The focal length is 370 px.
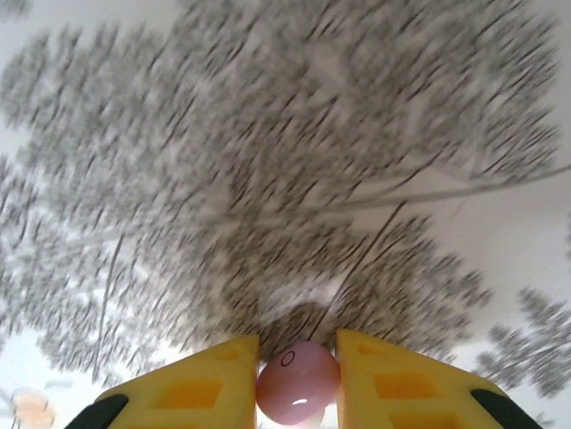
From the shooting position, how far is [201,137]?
74mm

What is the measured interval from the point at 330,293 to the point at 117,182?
0.053 metres

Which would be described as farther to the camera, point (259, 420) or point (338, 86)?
point (259, 420)

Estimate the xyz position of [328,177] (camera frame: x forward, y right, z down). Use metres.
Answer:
(0.076, 0.009, -0.008)

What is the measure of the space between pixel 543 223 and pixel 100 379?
116 mm

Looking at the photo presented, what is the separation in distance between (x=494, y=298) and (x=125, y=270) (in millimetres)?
87

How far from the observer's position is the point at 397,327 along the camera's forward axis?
9.0cm

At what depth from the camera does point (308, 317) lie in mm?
90

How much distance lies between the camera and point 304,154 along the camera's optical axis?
74mm

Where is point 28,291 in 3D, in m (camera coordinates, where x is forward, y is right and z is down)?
(0.090, -0.062, 0.019)

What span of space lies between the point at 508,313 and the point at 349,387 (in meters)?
0.048

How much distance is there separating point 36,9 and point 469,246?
0.317ft

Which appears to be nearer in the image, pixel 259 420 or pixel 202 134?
pixel 202 134

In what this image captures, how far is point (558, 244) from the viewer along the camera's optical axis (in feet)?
0.262

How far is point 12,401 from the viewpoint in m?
0.105

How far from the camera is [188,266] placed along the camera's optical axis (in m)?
0.085

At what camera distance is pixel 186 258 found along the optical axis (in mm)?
85

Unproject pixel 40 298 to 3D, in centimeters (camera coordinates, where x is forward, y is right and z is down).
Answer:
(9.1, -6.0, 2.0)

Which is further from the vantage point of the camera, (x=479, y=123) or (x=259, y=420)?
(x=259, y=420)

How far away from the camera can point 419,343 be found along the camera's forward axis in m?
0.092
